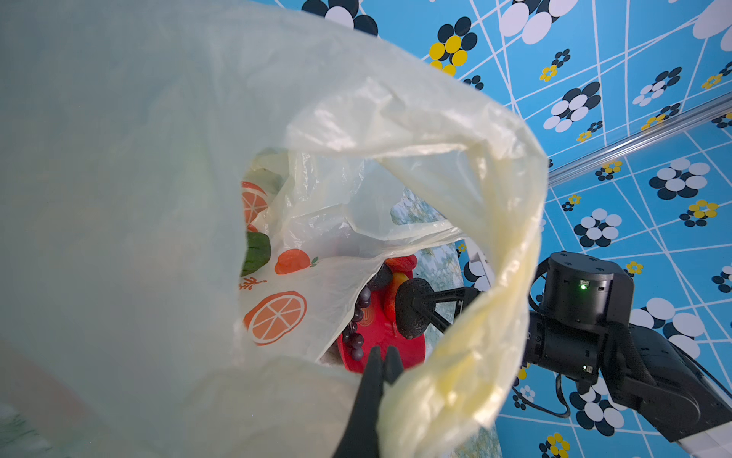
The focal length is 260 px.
1. Camera distance of the point at 542,355? [m] Roughly is fine.
0.28
2. Which of these two is further from the camera: the point at 630,383, the point at 373,407?
point at 630,383
3. So how far away from us is the point at 657,111 in this picture? [m] Roughly is fine.
0.69
4. dist the point at 373,407 to the point at 603,100? [m] Roughly is fine.
0.89
5. In this image, is the point at 634,16 over 0.2 meters away from the camera? (yes/no)
Yes.
6. Depth estimate for the point at 551,434, please. [m] Roughly is fine.
0.65
7. What's the distance from my viewpoint to the point at 603,100? [m] Roughly is fine.
0.66
